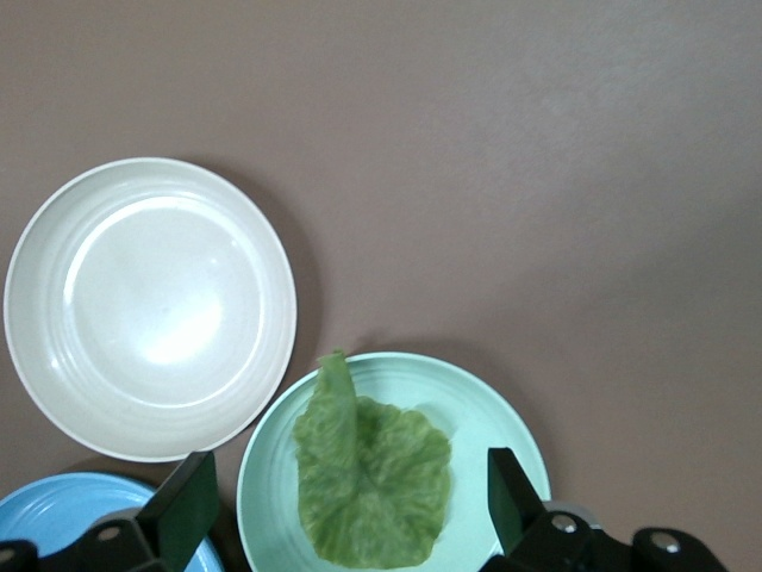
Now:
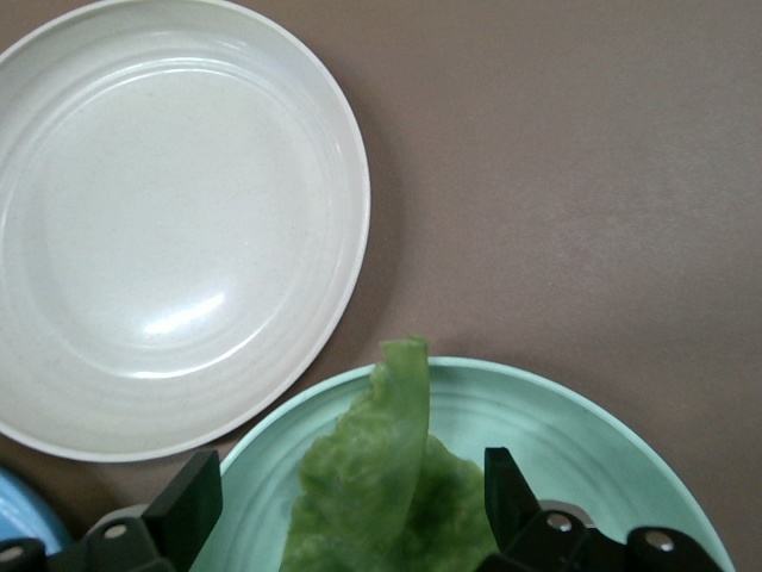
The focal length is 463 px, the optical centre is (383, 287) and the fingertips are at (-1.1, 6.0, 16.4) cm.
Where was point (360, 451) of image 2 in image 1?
[321, 418]
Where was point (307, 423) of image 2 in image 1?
[292, 407]
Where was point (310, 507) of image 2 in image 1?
[304, 452]
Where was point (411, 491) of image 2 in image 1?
[354, 431]
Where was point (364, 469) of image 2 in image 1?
[327, 426]
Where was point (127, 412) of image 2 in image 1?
[184, 427]
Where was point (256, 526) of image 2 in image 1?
[279, 469]
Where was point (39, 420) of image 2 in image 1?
[134, 445]
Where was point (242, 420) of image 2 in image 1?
[254, 415]
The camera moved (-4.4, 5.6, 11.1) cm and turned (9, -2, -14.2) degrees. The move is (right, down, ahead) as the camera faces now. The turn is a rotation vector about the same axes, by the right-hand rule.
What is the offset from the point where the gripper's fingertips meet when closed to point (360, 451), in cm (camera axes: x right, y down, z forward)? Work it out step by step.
In image 1: (321, 418)
Lens distortion: small
Without the rotation = (321, 418) rotated by (-9, 2, 14.2) degrees = (293, 480)
Shift in x = 293 - 360 = -67 px
Pixels from centre = 293 - 383 = -90 px
Depth = (focal length * move right - pixels from centre * move ahead) / shift = (463 * (-4.4) - (-90) * 11.1) / (-67) = (-2037.2 - (-999)) / (-67) = -1038.2 / (-67) = 15.5 cm
Right of the camera = (x - centre x) * depth / focal length = (360 - 383) * 15.5 / 463 = -0.8 cm
Down from the camera = (y - centre y) * depth / focal length = (451 - 287) * 15.5 / 463 = 5.5 cm
Offset = (right, down, depth) - fingertips = (-0.8, 5.5, 15.5) - (-1.1, 6.0, 16.4) = (0.3, -0.5, -0.9) cm
Between the fingers? yes
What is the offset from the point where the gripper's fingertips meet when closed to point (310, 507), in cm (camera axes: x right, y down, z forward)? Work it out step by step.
In image 1: (304, 452)
Lens distortion: small
Without the rotation = (304, 452) rotated by (-9, 2, 14.2) degrees = (266, 512)
Shift in x = 266 - 310 = -44 px
Pixels from centre = 266 - 383 = -117 px
Depth = (focal length * move right - pixels from centre * move ahead) / shift = (463 * (-4.4) - (-117) * 11.1) / (-44) = (-2037.2 - (-1298.7)) / (-44) = -738.5 / (-44) = 16.8 cm
Right of the camera = (x - centre x) * depth / focal length = (310 - 383) * 16.8 / 463 = -2.6 cm
Down from the camera = (y - centre y) * depth / focal length = (507 - 287) * 16.8 / 463 = 8.0 cm
Offset = (right, down, depth) - fingertips = (-2.6, 8.0, 16.8) - (-1.1, 6.0, 16.4) = (-1.5, 2.0, 0.4) cm
Between the fingers? no
